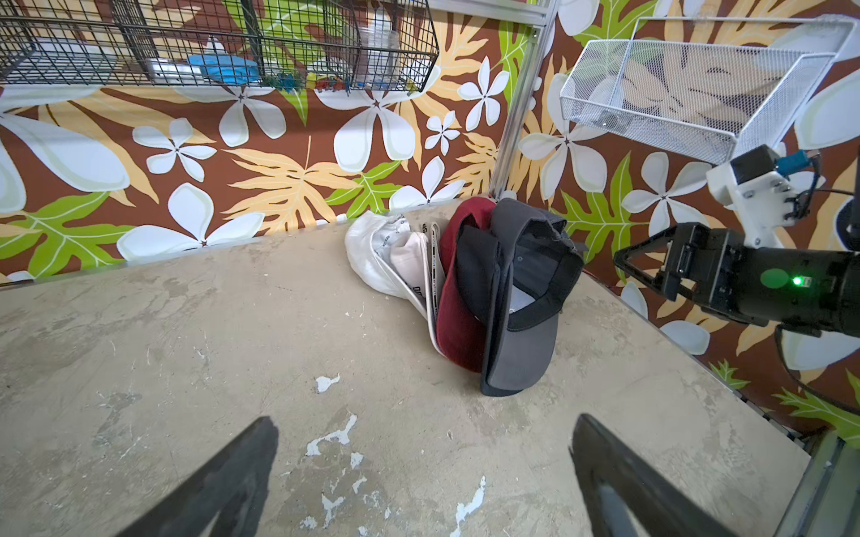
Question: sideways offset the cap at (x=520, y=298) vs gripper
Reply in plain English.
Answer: Close to 143 mm to the right.

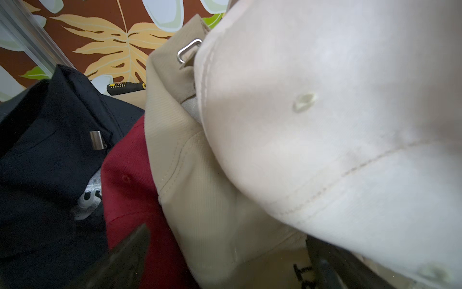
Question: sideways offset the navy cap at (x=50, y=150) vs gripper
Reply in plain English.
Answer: Close to 218 mm to the left.

